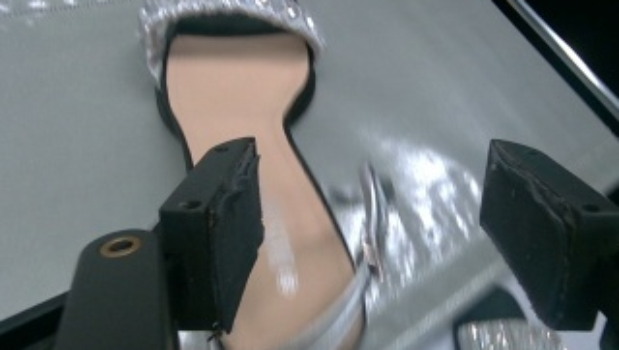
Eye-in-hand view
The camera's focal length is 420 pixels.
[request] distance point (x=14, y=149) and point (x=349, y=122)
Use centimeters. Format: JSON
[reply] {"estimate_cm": 30.6}
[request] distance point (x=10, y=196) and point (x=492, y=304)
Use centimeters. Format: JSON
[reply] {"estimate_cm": 43.8}
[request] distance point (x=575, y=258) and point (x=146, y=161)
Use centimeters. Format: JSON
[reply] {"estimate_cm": 37.9}
